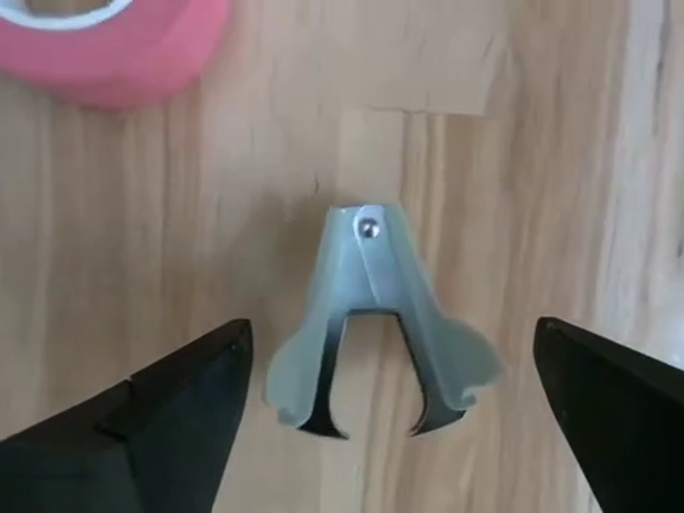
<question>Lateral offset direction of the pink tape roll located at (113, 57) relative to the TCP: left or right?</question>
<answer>For the pink tape roll located at (113, 57), it's left.</answer>
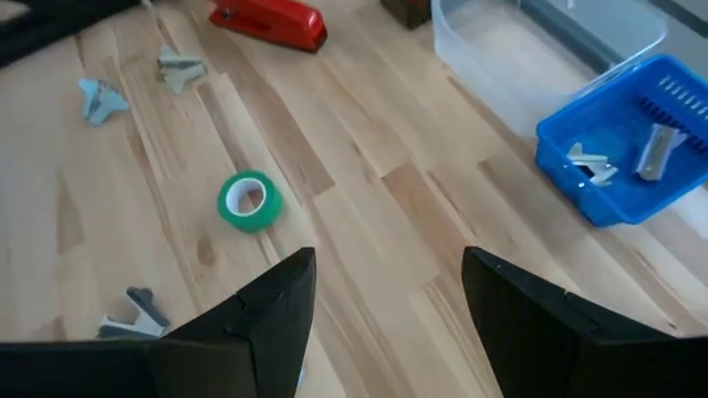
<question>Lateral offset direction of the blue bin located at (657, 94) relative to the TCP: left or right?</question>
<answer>For the blue bin located at (657, 94), it's right.</answer>
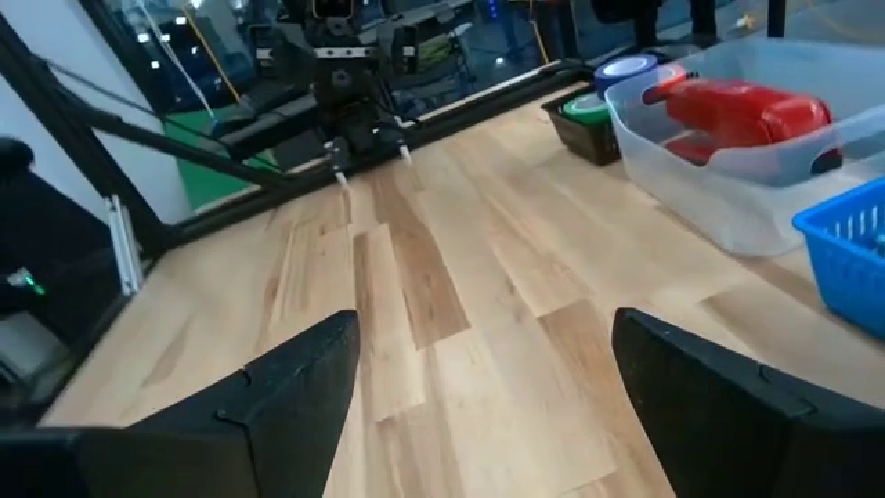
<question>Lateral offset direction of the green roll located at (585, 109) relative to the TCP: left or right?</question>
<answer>For the green roll located at (585, 109), it's right.</answer>
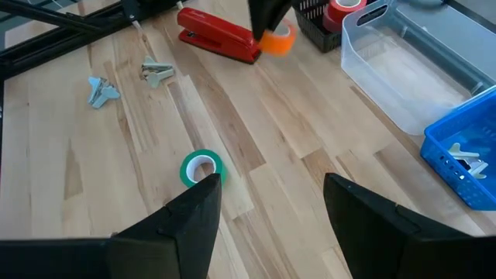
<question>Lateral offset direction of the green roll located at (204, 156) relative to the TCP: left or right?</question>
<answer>For the green roll located at (204, 156), it's left.</answer>
